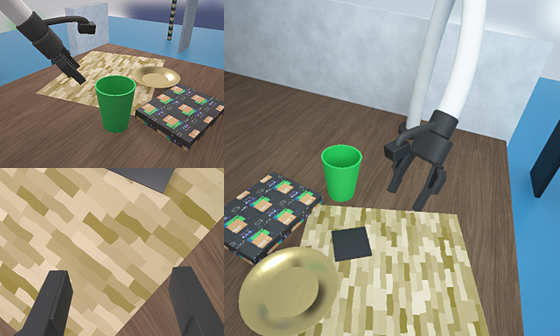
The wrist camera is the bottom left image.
Please report the distance between the lens and point (216, 194).
[A] 17cm [B] 8cm
A
What depth does the camera see point (78, 207) at?
[A] 8cm [B] 19cm [C] 12cm
B
28cm — is point (95, 187) closer than that to the camera?
[A] Yes [B] No
A
how far away is point (216, 194) from point (138, 269)
[A] 30cm [B] 10cm [C] 20cm [D] 14cm
B
What depth does the camera see point (138, 269) at?
[A] 18cm [B] 28cm
A
Say how far point (163, 179) is from point (78, 207).
[A] 12cm [B] 8cm
B
Point (163, 179) is how far from the camera?
[A] 12cm [B] 17cm
B
